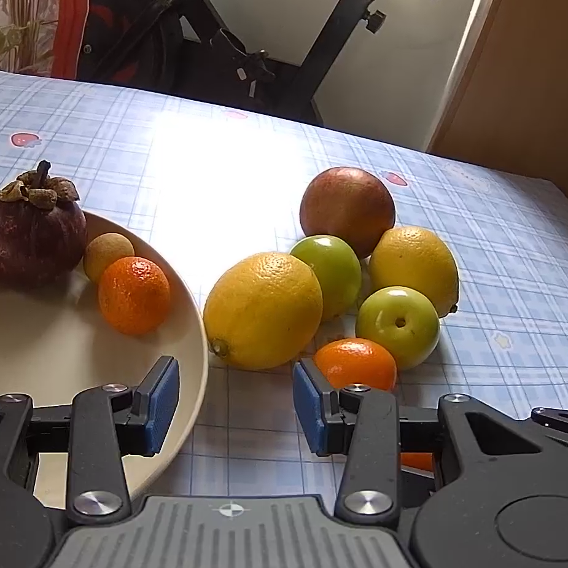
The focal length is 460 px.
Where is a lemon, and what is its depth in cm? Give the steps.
Pixel: (264, 309)
Opposite edges: (205, 327), (321, 294)
Size in pixels = √((321 − 205)² + (327 − 294)²) = 121 px
Real size ≈ 5.9 cm
Depth = focal length × real size ÷ size in pixels = 460 × 5.9 ÷ 121 = 22.4 cm
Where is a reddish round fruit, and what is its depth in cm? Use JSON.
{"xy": [346, 204], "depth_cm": 29.3}
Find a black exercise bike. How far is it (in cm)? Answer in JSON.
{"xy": [134, 43], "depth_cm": 111.4}
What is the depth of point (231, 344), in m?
0.21
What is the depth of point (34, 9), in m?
0.87
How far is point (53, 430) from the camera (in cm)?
8.9
